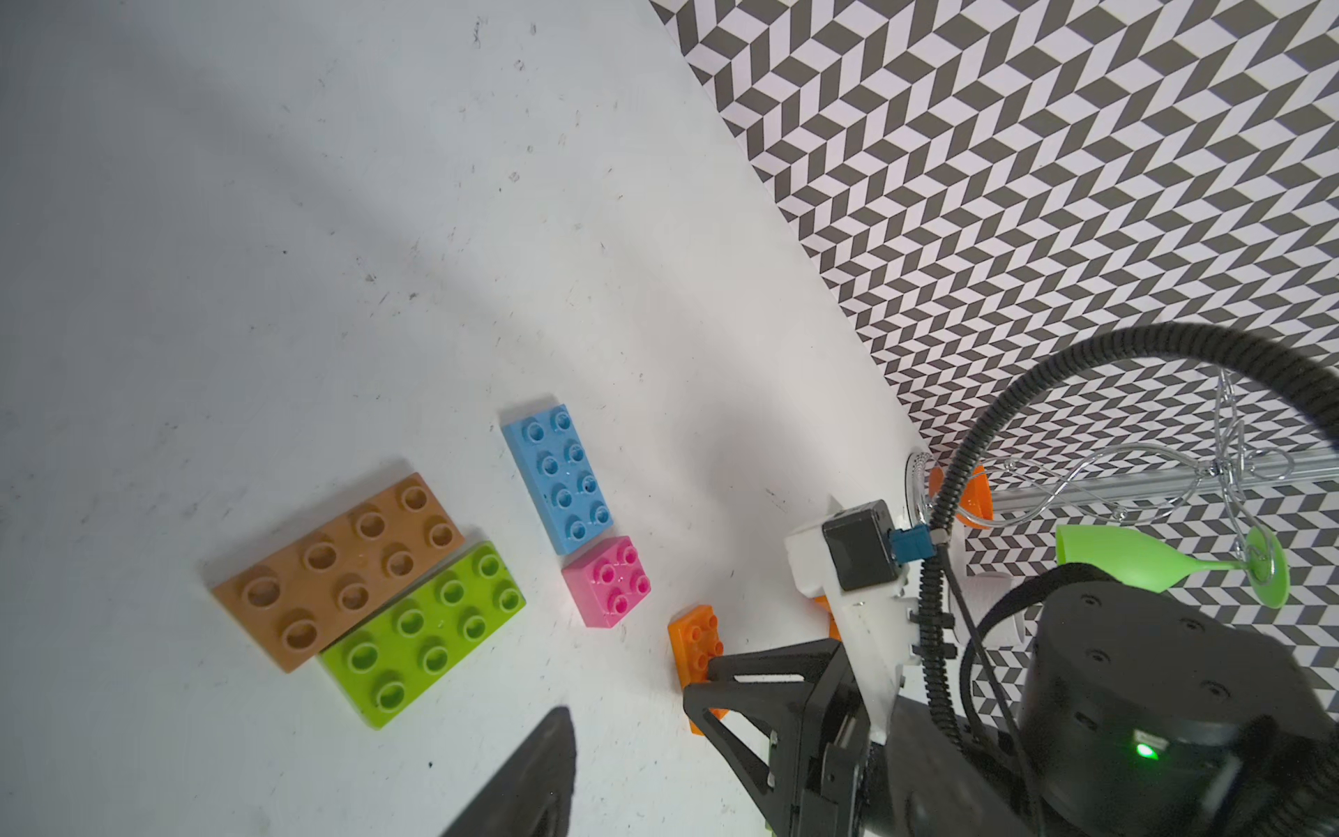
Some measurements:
> What width must the gripper clear to close on the blue brick at (546, 446)?
It measures about 3.4 cm.
> Need the blue brick at (546, 446)'s length.
Around 6.6 cm, longest side.
> To pick up the pink square at (607, 579), how wide is it across?
3.8 cm
